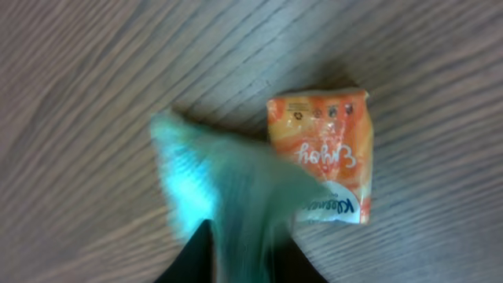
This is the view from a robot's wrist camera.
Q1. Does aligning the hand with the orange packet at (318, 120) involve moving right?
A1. yes

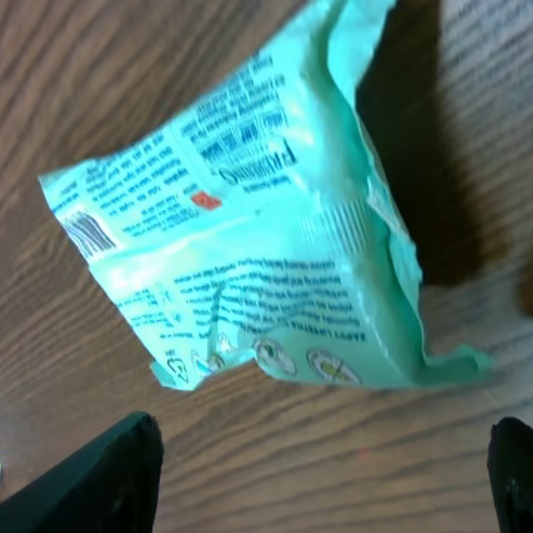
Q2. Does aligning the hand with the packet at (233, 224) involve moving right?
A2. no

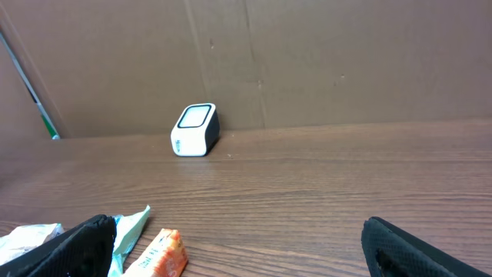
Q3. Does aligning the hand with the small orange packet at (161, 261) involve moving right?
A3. no

